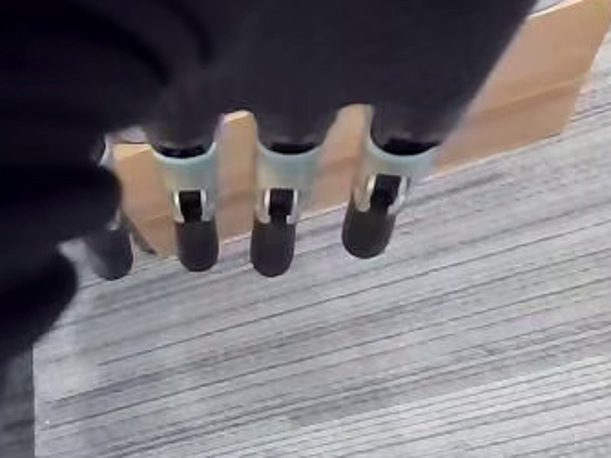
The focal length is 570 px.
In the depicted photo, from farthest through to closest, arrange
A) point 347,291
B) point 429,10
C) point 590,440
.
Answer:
point 347,291, point 590,440, point 429,10

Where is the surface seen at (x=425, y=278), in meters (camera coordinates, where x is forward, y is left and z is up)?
(0.651, -0.126, -0.055)

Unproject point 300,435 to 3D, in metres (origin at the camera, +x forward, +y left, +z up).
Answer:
(0.582, 0.004, -0.212)

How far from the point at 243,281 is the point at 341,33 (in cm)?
60.5

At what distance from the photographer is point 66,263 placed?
0.214ft

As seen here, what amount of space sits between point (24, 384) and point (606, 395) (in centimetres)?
62.2

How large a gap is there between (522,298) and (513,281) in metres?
0.019

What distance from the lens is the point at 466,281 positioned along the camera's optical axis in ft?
2.111

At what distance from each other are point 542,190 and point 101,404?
1.770 feet

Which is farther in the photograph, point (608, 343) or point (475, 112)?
point (475, 112)

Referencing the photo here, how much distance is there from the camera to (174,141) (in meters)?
0.106

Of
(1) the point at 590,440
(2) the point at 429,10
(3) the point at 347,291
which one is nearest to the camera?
(2) the point at 429,10

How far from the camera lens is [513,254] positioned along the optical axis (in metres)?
0.652

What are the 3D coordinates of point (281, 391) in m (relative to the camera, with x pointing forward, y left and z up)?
(0.608, 0.024, -0.174)

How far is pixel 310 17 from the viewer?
7.9 cm

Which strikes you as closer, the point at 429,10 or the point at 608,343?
the point at 429,10

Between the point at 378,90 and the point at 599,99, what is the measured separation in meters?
0.699

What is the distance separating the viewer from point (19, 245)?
58 mm

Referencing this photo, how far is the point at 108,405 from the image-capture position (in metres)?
0.621

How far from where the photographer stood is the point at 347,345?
0.623 metres

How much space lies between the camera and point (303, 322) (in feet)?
2.109

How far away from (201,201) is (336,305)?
0.497 m

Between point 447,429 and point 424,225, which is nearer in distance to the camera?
point 447,429
